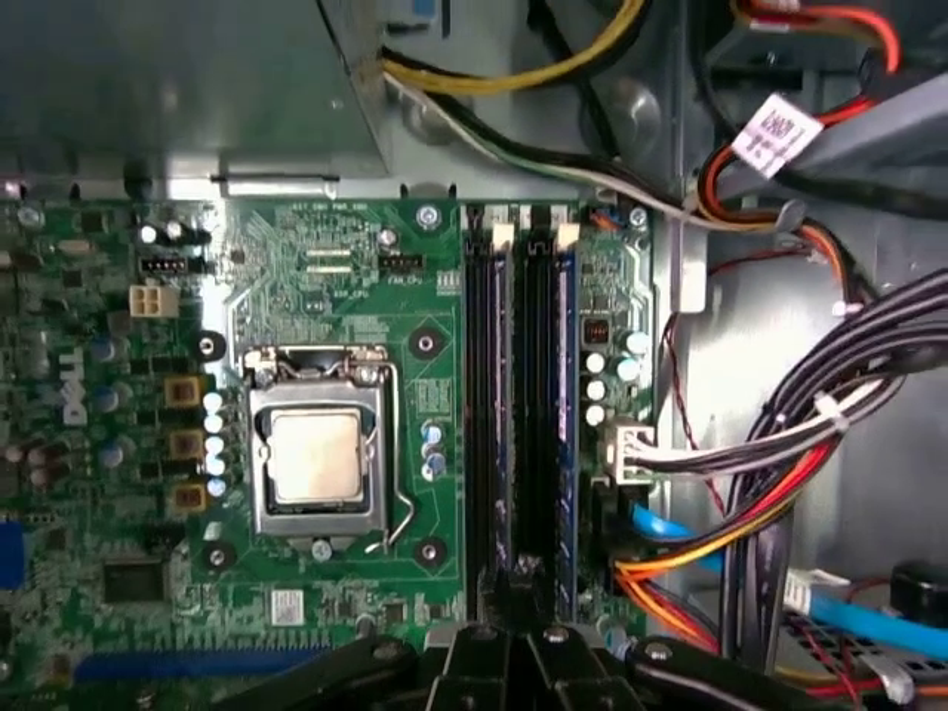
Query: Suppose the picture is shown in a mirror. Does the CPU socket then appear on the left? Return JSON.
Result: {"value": "no"}
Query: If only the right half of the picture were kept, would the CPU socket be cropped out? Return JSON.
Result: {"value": "yes"}
